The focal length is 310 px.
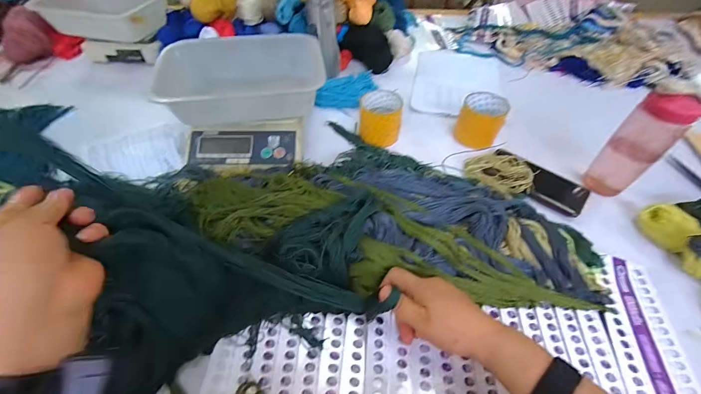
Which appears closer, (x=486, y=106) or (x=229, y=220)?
(x=229, y=220)

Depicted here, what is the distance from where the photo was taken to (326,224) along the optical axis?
0.405 meters

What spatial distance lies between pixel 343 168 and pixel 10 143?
588 millimetres

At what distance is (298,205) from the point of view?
1.385 feet

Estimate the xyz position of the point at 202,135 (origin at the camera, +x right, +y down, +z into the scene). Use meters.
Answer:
(-0.259, -0.108, 0.551)

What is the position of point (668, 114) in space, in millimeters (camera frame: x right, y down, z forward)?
(447, -116, 441)

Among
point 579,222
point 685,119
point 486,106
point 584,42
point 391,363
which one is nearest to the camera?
point 391,363

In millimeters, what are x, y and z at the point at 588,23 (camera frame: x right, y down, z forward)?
(657, -479, 866)

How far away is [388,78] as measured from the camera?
78.5 cm

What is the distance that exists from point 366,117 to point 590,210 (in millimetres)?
431

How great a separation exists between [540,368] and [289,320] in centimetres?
27.0

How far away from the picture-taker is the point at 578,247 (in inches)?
17.81

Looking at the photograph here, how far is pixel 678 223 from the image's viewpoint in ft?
1.537

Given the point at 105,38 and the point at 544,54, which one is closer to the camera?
the point at 105,38

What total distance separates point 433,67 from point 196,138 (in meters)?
0.597

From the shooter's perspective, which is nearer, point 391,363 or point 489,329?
point 489,329

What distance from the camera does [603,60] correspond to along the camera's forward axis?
78.9 cm

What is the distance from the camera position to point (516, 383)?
0.280 m

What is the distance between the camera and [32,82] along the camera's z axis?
74.0cm

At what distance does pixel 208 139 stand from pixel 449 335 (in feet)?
1.584

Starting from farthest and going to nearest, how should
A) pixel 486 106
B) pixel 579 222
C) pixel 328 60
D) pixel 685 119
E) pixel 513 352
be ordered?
pixel 328 60 > pixel 486 106 > pixel 579 222 > pixel 685 119 > pixel 513 352

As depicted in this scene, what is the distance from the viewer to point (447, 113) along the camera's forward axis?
69.2 centimetres

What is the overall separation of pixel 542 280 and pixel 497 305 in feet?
0.234
